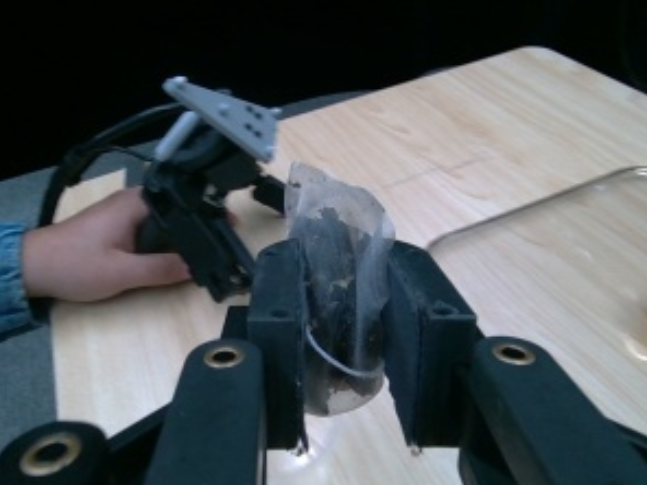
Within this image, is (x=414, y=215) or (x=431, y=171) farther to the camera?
(x=431, y=171)

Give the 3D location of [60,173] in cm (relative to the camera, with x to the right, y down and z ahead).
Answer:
(-17.8, -4.7, 31.1)

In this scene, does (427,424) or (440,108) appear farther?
(440,108)

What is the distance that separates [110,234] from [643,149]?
462 mm

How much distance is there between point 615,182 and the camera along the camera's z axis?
1.361 feet

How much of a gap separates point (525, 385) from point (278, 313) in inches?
1.42

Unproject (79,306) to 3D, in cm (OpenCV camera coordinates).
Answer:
(-18.3, 4.8, 34.7)

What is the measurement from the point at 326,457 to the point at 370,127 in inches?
13.26

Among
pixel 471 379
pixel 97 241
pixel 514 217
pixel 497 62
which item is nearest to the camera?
pixel 471 379

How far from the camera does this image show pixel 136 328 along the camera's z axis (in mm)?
331

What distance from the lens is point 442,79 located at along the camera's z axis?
0.558 metres

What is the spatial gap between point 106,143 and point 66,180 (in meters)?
0.044

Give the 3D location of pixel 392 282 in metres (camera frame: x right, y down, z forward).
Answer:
(0.013, 0.008, 0.091)

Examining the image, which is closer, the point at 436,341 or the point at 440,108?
the point at 436,341

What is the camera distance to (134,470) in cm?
6.1

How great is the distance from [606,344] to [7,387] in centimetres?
108.2

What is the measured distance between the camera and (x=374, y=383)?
0.096 meters

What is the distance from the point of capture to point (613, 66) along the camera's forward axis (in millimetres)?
1456

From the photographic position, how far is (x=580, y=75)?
54.6cm

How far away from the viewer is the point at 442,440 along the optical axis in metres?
0.080

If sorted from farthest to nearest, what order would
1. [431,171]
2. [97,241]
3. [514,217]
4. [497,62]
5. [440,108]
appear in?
1. [497,62]
2. [440,108]
3. [431,171]
4. [514,217]
5. [97,241]

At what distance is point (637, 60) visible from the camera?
1417mm

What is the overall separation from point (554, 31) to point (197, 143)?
60.25 inches
